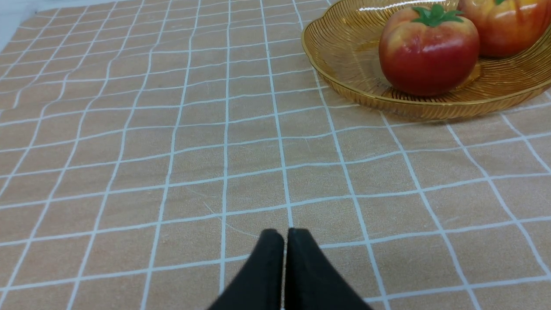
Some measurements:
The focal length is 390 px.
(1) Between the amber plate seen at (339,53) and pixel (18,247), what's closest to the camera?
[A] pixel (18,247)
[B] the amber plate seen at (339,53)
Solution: A
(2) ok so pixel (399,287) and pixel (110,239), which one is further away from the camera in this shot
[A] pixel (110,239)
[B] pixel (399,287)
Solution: A
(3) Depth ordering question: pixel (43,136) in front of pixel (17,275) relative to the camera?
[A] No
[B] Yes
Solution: A
